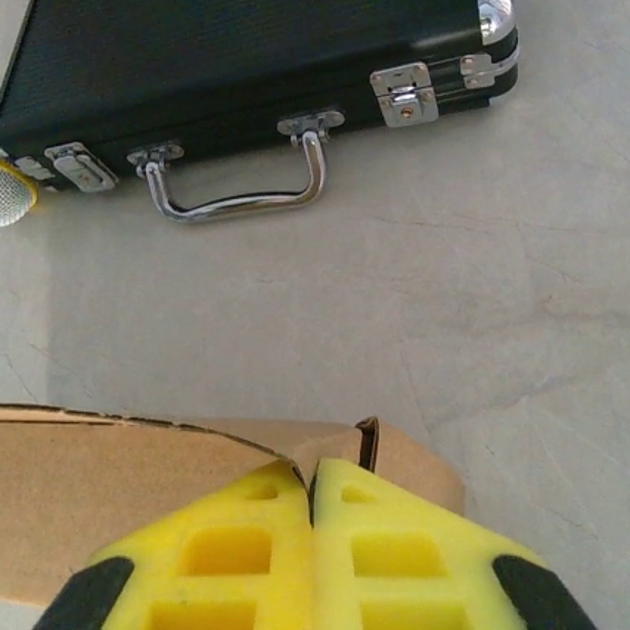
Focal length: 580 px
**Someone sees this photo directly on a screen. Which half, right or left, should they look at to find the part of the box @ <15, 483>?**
left

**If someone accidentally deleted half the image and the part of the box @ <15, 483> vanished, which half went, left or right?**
left

